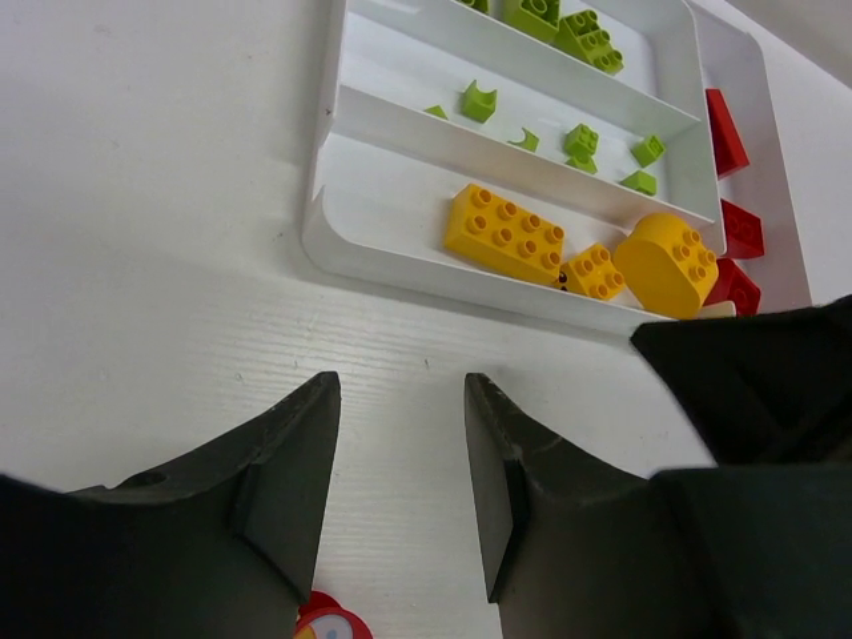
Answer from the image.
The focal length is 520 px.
Query: Follow the gripper's pointing line: does it get within 20 millimetres of the white tray near column 392, row 165? Return a boolean.
Result: false
Query: Is the fingertip distance to the yellow brick near column 493, row 232 shorter than 90 millimetres? Return a boolean.
Result: false
Query: Left of the end effector or right of it, where's the lime green brick near column 643, row 183?
Result: right
Query: Forward gap along the tool axis between gripper tips and the lime green brick near column 643, row 183? (Unit: mm)
Result: 208 millimetres
Query: How far forward until the jaws are level with the white tray near column 392, row 165? (Unit: mm)
Result: 159 millimetres
